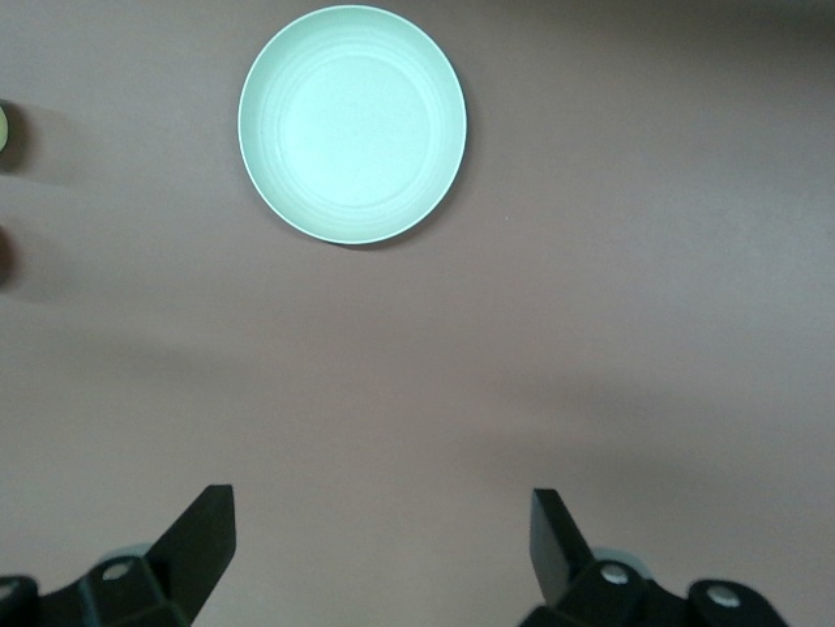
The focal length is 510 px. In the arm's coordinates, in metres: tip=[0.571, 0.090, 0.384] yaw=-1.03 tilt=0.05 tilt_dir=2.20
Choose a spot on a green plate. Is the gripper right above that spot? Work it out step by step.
Green plate: at (354, 124)
Spot straight below the gripper: (424, 327)
Gap right in the picture ≈ -0.071 m
Gap up in the picture ≈ 0.212 m
Picture right, in the arm's axes = (cos(yaw), sin(yaw)) = (cos(-1.03), sin(-1.03)) = (0.515, -0.857)
Picture up, in the arm's axes = (-sin(yaw), cos(yaw)) = (0.857, 0.515)
Move = gap right × picture right + gap up × picture up = -0.071 × (0.515, -0.857) + 0.212 × (0.857, 0.515) = (0.145, 0.170) m
Target = tip + move = (0.571, 0.090) + (0.145, 0.170) = (0.716, 0.260) m
Distance to move = √(0.145² + 0.170²) = 0.223 m
Lined up (within 0.02 m)? 0.223 ≥ 0.02, so no
